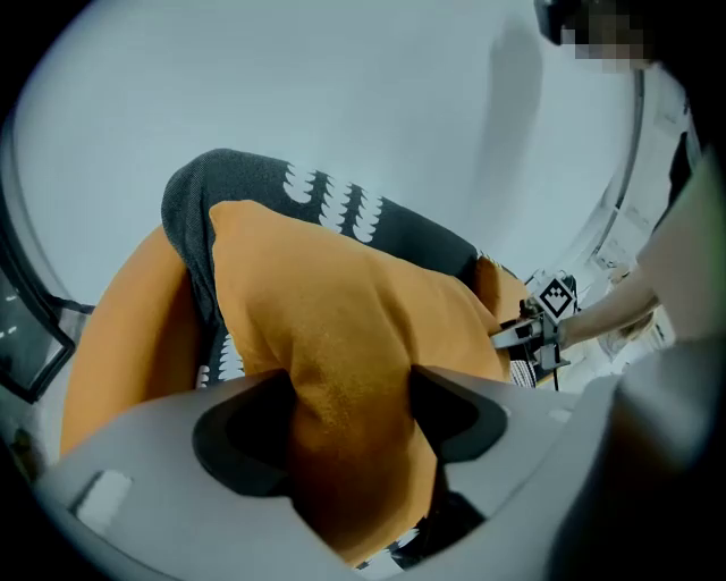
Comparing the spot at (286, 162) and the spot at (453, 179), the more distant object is the spot at (453, 179).
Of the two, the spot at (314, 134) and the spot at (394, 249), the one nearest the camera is the spot at (314, 134).
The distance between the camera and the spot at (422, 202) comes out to thirty-eight centimetres.
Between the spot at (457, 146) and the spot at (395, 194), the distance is nineteen centimetres.
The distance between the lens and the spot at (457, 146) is twenty-nine centimetres.
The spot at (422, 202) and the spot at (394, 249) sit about fifteen centimetres from each other.
